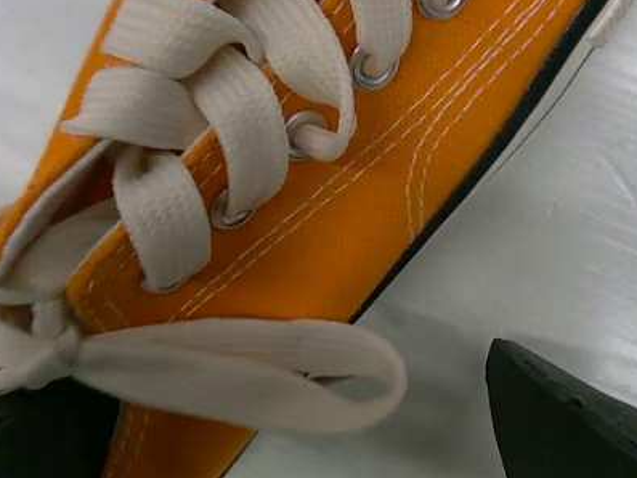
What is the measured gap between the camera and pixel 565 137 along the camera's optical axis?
141mm

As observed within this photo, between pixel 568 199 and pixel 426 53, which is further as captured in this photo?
pixel 568 199

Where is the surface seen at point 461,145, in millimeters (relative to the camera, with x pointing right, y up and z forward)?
(26, 17, 116)

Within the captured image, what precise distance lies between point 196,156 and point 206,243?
0.046ft

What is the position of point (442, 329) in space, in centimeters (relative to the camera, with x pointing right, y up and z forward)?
(3.1, -2.3, 15.7)

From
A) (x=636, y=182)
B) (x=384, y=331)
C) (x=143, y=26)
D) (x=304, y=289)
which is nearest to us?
(x=143, y=26)

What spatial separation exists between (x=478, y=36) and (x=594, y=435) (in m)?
0.066

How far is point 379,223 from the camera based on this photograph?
118 millimetres

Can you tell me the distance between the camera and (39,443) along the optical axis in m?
0.104

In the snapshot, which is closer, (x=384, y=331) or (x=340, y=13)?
(x=340, y=13)

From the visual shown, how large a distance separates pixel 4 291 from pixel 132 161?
0.029m

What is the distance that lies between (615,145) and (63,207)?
0.371 feet

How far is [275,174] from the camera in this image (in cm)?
10.5

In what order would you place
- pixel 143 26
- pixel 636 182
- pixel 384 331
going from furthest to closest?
pixel 384 331 → pixel 636 182 → pixel 143 26

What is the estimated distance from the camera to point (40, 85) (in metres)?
0.170

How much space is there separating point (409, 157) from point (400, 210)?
0.033 feet

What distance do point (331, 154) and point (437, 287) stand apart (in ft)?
0.204

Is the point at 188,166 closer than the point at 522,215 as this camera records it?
Yes

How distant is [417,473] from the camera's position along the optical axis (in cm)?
16.6

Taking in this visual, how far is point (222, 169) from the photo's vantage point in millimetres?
102

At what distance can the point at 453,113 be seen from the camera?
0.368 feet

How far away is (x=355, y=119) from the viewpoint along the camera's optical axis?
10.1 centimetres

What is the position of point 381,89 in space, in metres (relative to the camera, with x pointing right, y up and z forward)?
(0.010, 0.025, 0.107)
